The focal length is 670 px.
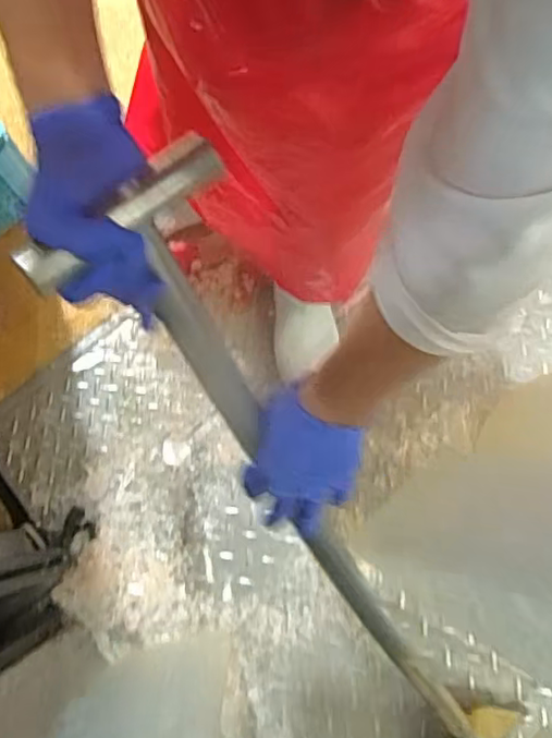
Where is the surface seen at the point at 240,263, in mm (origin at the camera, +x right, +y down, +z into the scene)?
(-70, -207, 1266)

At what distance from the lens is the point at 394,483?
1213 millimetres

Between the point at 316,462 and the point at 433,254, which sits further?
the point at 316,462

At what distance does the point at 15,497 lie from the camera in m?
1.224

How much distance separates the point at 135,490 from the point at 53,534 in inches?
6.20

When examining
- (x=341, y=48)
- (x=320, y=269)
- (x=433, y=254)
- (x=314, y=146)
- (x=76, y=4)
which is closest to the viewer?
(x=433, y=254)

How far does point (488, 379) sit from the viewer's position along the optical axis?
1.249 meters

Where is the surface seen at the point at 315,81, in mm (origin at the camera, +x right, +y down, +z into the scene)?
(31, -231, 511)

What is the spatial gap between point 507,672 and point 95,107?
1.085m

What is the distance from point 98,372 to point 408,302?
3.253 feet

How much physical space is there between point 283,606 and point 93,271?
87.8cm

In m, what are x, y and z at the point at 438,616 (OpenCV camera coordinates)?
(0.263, 0.395, 1.174)

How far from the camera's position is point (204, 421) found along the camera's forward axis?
1.253 meters

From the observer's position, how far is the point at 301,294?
110.2 centimetres

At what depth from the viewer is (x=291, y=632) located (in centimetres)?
115.9

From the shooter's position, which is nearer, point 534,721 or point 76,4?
point 76,4

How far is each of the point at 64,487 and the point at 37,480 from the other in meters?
0.053

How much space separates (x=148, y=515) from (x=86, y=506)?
11.2 centimetres

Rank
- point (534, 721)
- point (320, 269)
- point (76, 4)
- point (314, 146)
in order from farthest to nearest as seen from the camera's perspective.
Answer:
1. point (534, 721)
2. point (320, 269)
3. point (314, 146)
4. point (76, 4)

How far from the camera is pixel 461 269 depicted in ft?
1.085

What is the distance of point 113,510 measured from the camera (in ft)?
3.988

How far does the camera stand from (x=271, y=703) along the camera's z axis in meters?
1.138
